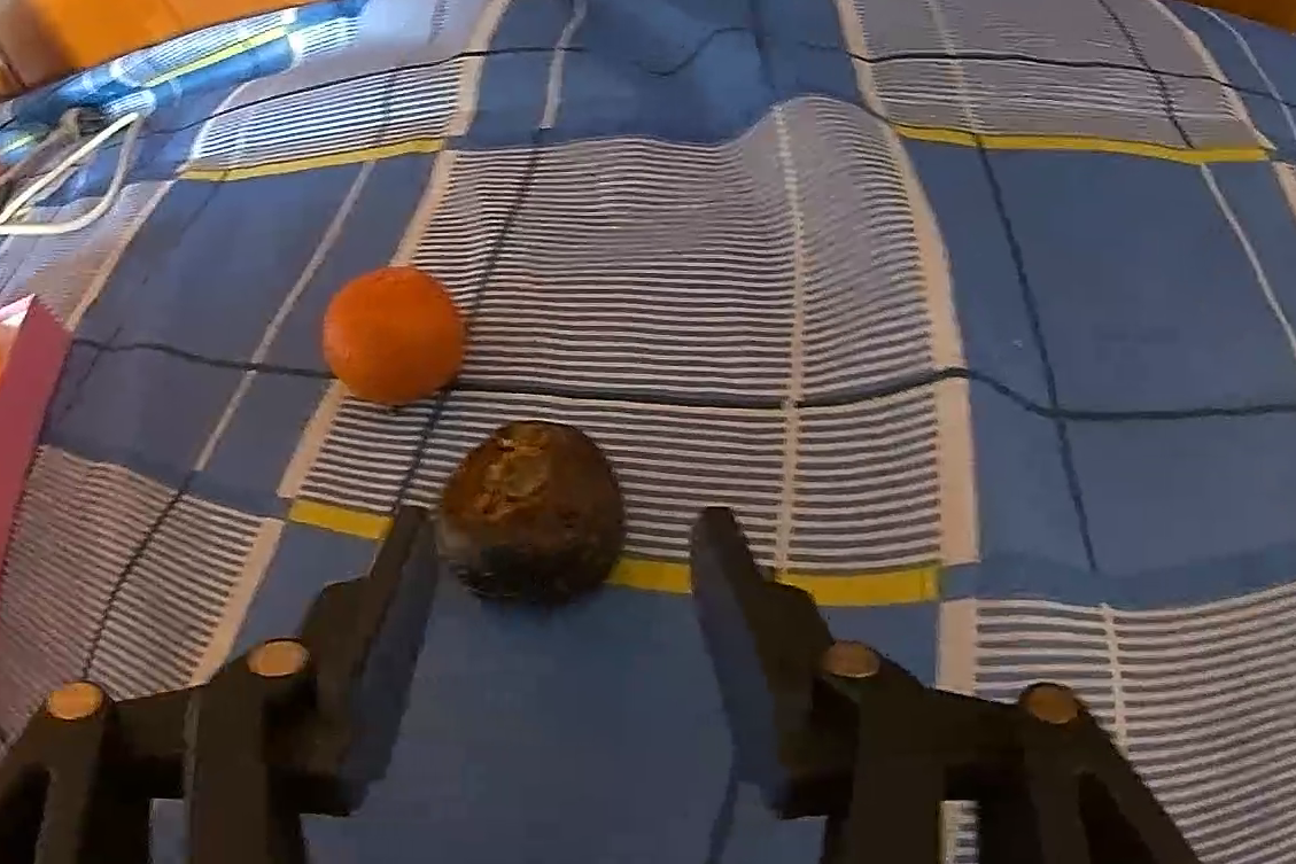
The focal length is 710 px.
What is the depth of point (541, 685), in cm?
13.6
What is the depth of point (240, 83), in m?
0.396
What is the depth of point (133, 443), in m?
0.212
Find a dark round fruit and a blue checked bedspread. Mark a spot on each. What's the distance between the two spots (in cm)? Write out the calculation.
Dark round fruit: at (529, 515), depth: about 14.2 cm
Blue checked bedspread: at (1071, 324), depth: about 15.5 cm
Offset in the image plane: about 15.0 cm
Depth offset = 15.5 - 14.2 = 1.3 cm
Total distance = sqrt(offset in the image plane^2 + depth offset^2) = sqrt(15.0^2 + 1.3^2) = 15.1 cm
